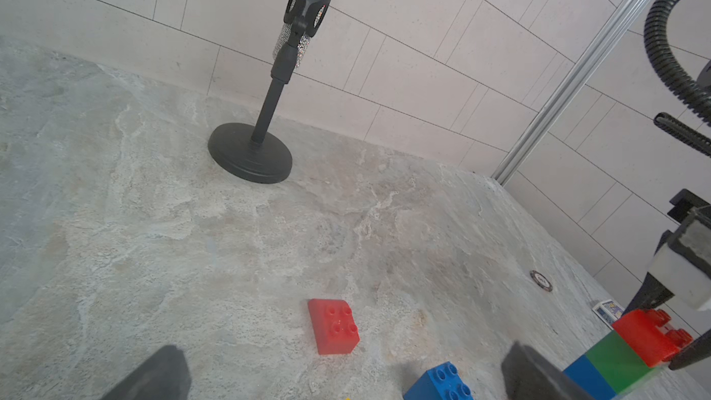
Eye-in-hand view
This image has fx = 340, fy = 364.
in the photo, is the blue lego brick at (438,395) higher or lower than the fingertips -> lower
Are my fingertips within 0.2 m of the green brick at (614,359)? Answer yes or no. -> no
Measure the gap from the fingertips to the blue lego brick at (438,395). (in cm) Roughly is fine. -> 21 cm
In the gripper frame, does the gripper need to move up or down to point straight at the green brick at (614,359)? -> down
